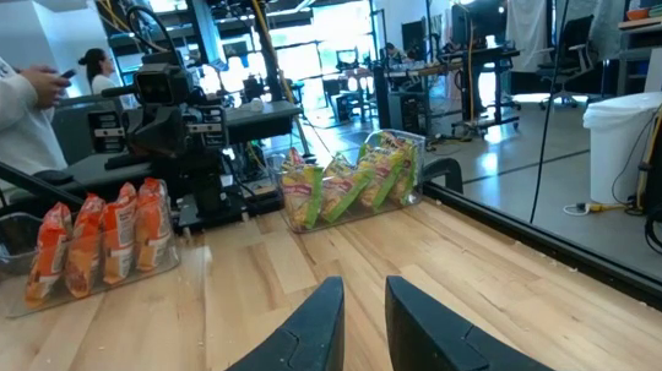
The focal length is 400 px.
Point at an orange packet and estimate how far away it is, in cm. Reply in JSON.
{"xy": [119, 209], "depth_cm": 55.4}
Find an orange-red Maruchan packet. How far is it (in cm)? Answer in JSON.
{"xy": [83, 246], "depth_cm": 53.7}
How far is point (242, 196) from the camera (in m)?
0.785
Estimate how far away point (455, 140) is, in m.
4.800
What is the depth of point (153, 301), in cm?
51.0
